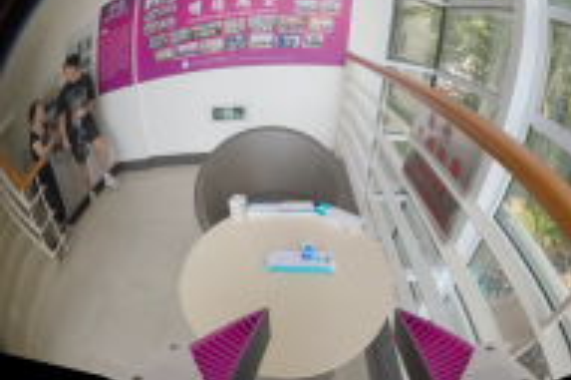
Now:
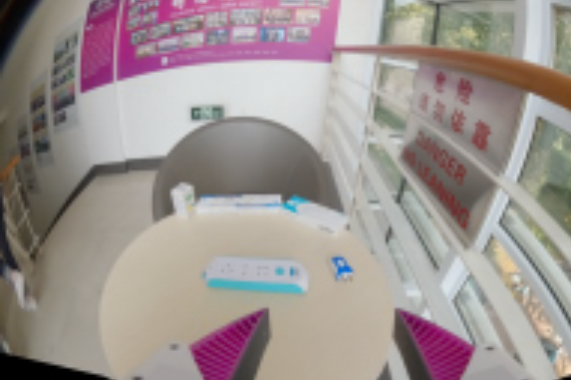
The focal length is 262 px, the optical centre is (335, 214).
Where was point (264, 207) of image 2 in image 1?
[301, 212]
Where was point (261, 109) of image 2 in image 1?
[280, 110]
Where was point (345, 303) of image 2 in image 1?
[361, 280]
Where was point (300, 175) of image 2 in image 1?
[321, 177]
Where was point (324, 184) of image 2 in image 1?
[341, 185]
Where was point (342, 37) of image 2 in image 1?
[354, 43]
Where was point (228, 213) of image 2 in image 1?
[274, 217]
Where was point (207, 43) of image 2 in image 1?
[226, 48]
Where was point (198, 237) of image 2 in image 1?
[254, 236]
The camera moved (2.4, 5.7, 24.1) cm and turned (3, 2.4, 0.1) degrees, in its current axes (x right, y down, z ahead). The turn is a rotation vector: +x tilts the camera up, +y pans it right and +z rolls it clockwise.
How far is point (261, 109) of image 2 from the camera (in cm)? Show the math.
Same point in image 1: (280, 110)
Lens distortion: too large to triangulate
Depth: about 217.0 cm
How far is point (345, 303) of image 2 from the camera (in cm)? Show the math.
Same point in image 1: (361, 280)
Lens distortion: small
Without the rotation = (361, 280) rotated by (-3, -2.4, -0.1) degrees = (350, 295)
Shift in y = 295 - 303 = -8 px, too small to triangulate
Depth: about 45.2 cm
